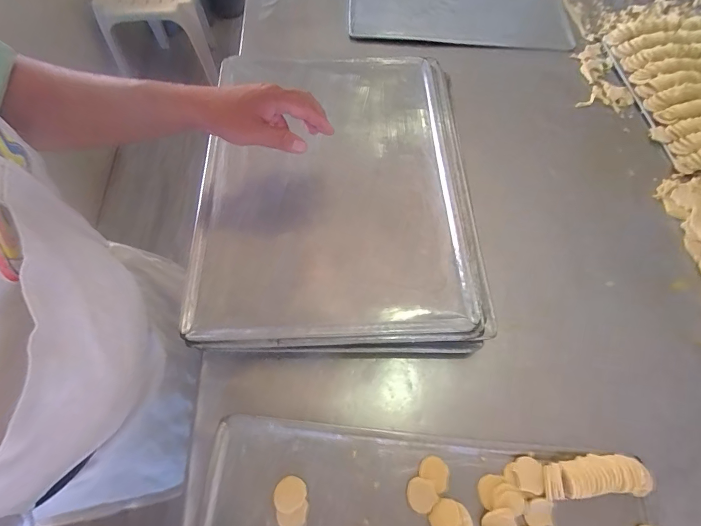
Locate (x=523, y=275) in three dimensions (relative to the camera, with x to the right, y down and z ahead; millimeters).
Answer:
(228, 16, 480)

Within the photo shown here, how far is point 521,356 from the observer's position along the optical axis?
435 mm

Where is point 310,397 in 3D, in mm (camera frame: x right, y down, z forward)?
(-45, 151, 412)

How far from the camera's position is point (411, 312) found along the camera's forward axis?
0.412 meters

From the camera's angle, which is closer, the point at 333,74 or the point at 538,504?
the point at 538,504

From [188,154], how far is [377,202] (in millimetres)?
1341

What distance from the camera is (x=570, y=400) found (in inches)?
16.32

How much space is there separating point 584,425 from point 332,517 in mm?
287

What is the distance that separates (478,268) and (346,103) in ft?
1.055

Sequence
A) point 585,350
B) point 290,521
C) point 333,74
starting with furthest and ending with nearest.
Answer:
point 333,74, point 585,350, point 290,521

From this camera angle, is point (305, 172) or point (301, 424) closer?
point (301, 424)

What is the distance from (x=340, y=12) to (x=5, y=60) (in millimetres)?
560

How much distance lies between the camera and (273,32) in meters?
0.716

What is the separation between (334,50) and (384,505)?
0.678 meters

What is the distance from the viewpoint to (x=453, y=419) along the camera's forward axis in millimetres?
404

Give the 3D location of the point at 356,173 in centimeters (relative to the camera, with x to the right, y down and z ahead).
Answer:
(0.8, -12.6, 50.6)

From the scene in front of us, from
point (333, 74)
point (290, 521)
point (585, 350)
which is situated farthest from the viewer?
point (333, 74)

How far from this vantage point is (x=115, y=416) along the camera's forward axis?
330 mm

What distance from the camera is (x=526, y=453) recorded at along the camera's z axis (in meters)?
0.387

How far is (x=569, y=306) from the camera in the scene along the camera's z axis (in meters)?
0.460

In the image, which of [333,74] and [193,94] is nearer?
[193,94]

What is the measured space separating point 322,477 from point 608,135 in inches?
26.61

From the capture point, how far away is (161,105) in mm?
367
